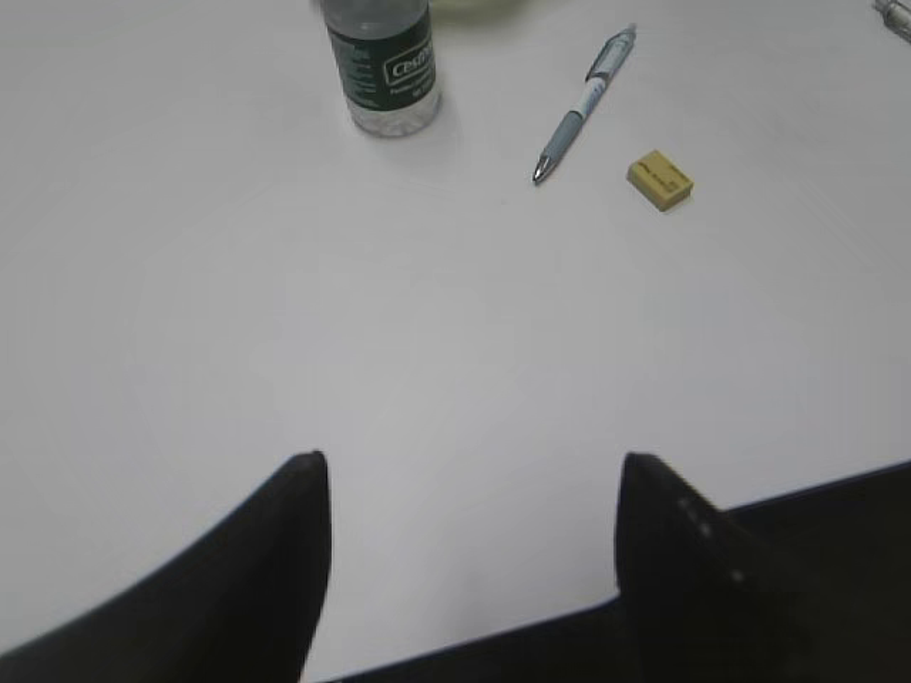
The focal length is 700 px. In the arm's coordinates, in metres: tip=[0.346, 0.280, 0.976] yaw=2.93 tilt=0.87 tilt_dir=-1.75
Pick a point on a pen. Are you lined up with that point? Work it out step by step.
Pen: pixel (618, 49)
Where the gripper would land if lowered straight down: (480, 630)
Error right in the picture ~ 0.091 m
Error up in the picture ~ 0.344 m
Picture right, in the arm's axes = (cos(yaw), sin(yaw)) = (cos(2.93), sin(2.93)) = (-0.978, 0.210)
Picture up, in the arm's axes = (-sin(yaw), cos(yaw)) = (-0.210, -0.978)
Move = error right * picture right + error up * picture up = 0.091 * (-0.978, 0.210) + 0.344 * (-0.210, -0.978) = (-0.161, -0.317) m
Goal = tip + move = (0.346, 0.280) + (-0.161, -0.317) = (0.185, -0.037) m
Length of the move = sqrt((-0.161)**2 + (-0.317)**2) = 0.356 m
Lined up (within 0.02 m)? 0.356 >= 0.02, so no
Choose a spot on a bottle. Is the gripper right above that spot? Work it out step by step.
Bottle: pixel (380, 36)
Where the gripper would land if lowered straight down: (480, 630)
Error right in the picture ~ -0.051 m
Error up in the picture ~ 0.281 m
Picture right, in the arm's axes = (cos(yaw), sin(yaw)) = (cos(2.93), sin(2.93)) = (-0.978, 0.210)
Picture up, in the arm's axes = (-sin(yaw), cos(yaw)) = (-0.210, -0.978)
Move = error right * picture right + error up * picture up = -0.051 * (-0.978, 0.210) + 0.281 * (-0.210, -0.978) = (-0.009, -0.286) m
Goal = tip + move = (0.346, 0.280) + (-0.009, -0.286) = (0.337, -0.006) m
Length of the move = sqrt((-0.009)**2 + (-0.286)**2) = 0.286 m
Lined up (within 0.02 m)? 0.286 >= 0.02, so no
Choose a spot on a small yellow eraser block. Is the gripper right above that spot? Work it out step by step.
Small yellow eraser block: pixel (652, 174)
Where the gripper would land if lowered straight down: (480, 630)
Error right in the picture ~ 0.100 m
Error up in the picture ~ 0.239 m
Picture right, in the arm's axes = (cos(yaw), sin(yaw)) = (cos(2.93), sin(2.93)) = (-0.978, 0.210)
Picture up, in the arm's axes = (-sin(yaw), cos(yaw)) = (-0.210, -0.978)
Move = error right * picture right + error up * picture up = 0.100 * (-0.978, 0.210) + 0.239 * (-0.210, -0.978) = (-0.148, -0.213) m
Goal = tip + move = (0.346, 0.280) + (-0.148, -0.213) = (0.198, 0.067) m
Length of the move = sqrt((-0.148)**2 + (-0.213)**2) = 0.259 m
Lined up (within 0.02 m)? 0.259 >= 0.02, so no
